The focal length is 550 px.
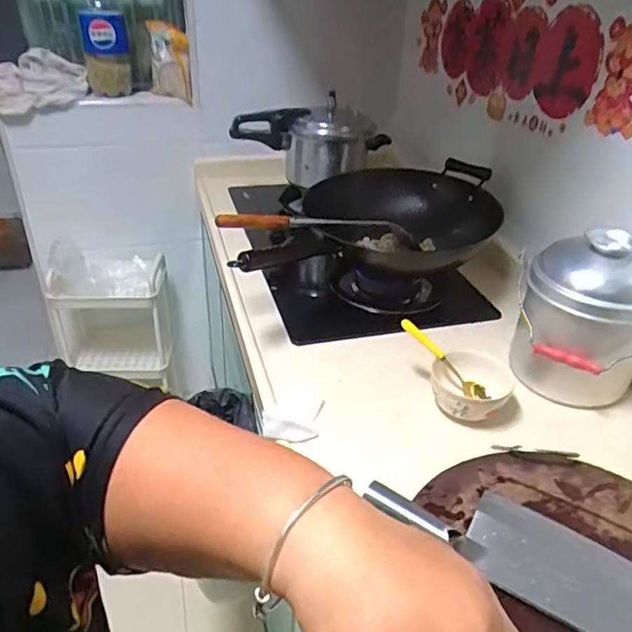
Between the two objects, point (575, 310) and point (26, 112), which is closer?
point (575, 310)

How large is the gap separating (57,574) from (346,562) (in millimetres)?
140

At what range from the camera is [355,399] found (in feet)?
2.77

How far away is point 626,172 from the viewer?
0.91m

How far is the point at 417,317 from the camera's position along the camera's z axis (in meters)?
1.06

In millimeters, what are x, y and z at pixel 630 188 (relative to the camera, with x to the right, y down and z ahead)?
(514, -209, 902)

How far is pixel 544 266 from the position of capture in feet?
2.74

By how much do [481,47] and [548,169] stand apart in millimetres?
462

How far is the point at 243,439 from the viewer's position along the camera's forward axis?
282 mm

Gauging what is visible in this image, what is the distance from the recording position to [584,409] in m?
0.84

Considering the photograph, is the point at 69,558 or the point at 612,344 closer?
the point at 69,558

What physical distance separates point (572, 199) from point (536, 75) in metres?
0.34

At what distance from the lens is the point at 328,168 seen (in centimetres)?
150.5

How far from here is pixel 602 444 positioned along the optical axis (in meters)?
0.80

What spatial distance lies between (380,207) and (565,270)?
542mm

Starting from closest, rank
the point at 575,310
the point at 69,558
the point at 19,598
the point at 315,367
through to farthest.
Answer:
the point at 19,598, the point at 69,558, the point at 575,310, the point at 315,367

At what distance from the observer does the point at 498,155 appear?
1.28 meters

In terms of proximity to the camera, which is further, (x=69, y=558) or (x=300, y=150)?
(x=300, y=150)

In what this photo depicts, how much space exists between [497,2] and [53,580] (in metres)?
1.41

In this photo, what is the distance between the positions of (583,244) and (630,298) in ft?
0.36

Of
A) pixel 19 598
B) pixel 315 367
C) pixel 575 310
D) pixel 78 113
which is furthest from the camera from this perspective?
pixel 78 113

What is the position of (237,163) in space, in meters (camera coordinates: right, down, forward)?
(-0.257, -0.497, 1.798)

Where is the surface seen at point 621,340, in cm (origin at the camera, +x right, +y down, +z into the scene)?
(44.1, 3.6, 79.6)
